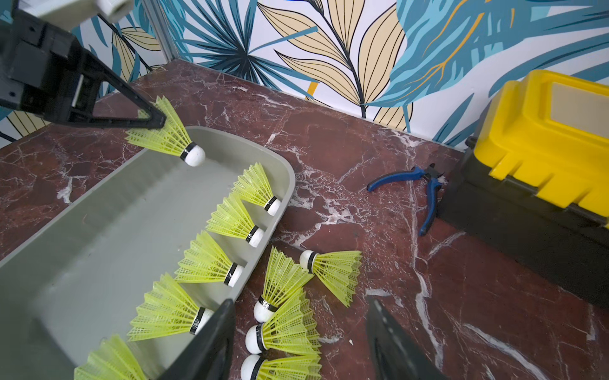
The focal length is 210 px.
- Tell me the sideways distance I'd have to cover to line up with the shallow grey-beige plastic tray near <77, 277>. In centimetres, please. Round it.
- Seen from the wrist camera, the shallow grey-beige plastic tray near <77, 277> is offset from the fingertips by 30 cm to the left.
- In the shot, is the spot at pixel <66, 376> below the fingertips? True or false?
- True.
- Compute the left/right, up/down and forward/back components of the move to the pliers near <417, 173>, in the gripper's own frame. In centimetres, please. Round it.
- Measured from the fingertips in the gripper frame, the pliers near <417, 173> lies 21 cm to the right, 6 cm down and 30 cm forward.
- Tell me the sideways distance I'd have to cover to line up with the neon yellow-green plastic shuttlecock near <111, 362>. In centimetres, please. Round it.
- Seen from the wrist camera, the neon yellow-green plastic shuttlecock near <111, 362> is offset from the fingertips by 18 cm to the left.
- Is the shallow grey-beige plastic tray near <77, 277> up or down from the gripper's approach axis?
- In the gripper's frame, pointing straight at the shallow grey-beige plastic tray near <77, 277> requires the gripper to move down.
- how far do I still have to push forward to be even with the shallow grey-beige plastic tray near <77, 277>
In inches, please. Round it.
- The remaining forward travel before the fingers are even with the shallow grey-beige plastic tray near <77, 277> is 6 in.
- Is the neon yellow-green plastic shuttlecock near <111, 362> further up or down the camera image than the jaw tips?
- The neon yellow-green plastic shuttlecock near <111, 362> is further down in the camera image.
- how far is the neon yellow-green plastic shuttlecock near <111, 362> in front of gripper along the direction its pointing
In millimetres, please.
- Depth-wise, along the approach, the neon yellow-green plastic shuttlecock near <111, 362> lies in front of the fingers by 49 mm.
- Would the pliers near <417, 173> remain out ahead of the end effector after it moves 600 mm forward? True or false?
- false
